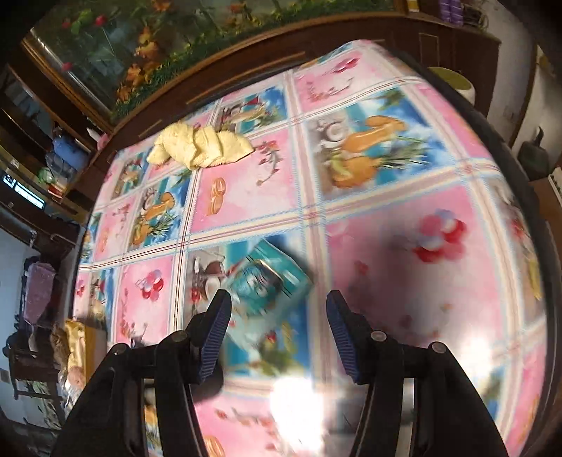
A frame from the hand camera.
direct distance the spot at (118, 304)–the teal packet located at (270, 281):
26.1 cm
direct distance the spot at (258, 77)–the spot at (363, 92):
26.2 cm
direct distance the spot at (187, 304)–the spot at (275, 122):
25.2 cm
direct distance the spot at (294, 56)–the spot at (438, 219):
106.9 cm
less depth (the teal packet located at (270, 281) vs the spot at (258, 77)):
the teal packet located at (270, 281)
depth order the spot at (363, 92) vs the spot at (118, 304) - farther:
the spot at (118, 304)
